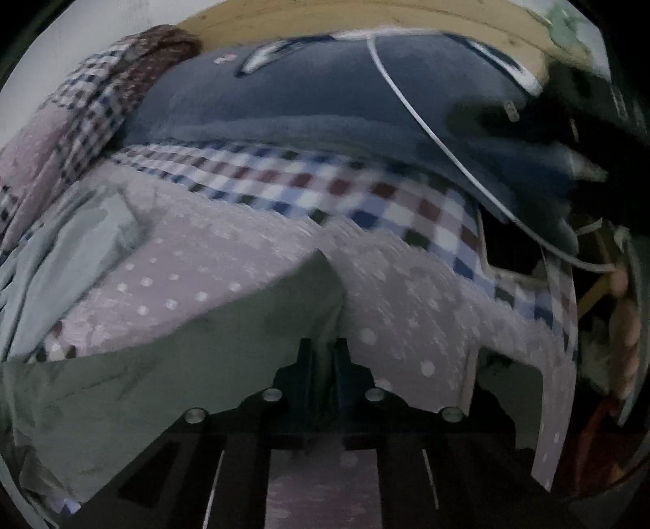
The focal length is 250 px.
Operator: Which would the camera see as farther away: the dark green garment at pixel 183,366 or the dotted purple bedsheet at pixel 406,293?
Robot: the dotted purple bedsheet
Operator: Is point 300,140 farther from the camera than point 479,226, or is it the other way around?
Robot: point 300,140
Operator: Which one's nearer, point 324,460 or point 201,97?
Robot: point 324,460
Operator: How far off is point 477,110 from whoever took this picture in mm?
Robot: roughly 71 millimeters
